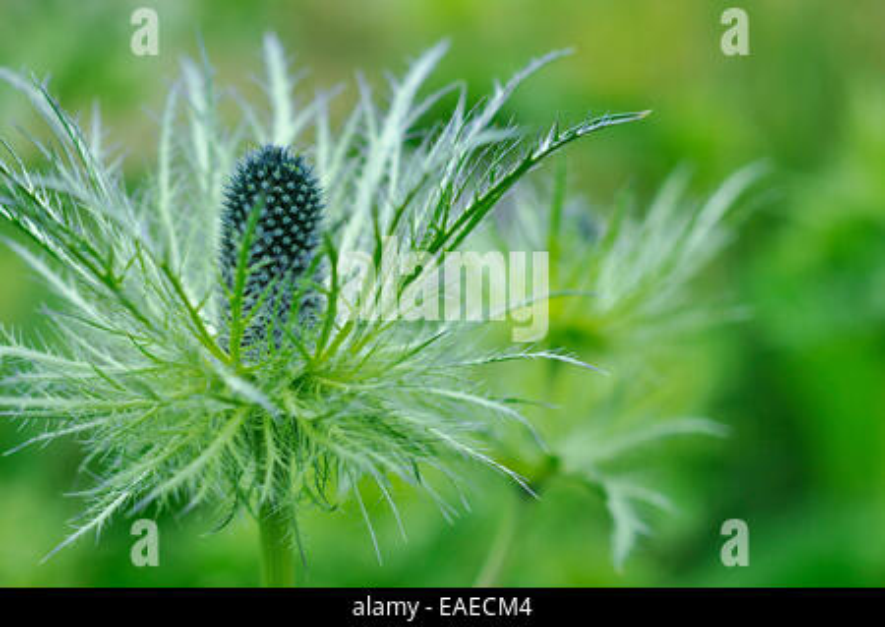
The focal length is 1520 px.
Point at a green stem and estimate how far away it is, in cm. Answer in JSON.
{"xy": [500, 545], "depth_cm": 35.8}
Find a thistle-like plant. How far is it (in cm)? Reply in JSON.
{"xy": [618, 333], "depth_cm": 39.3}
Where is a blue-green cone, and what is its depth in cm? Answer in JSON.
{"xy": [270, 234], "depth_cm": 31.2}
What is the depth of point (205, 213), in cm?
33.4
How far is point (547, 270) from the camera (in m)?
0.382
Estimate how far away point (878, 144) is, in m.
0.526
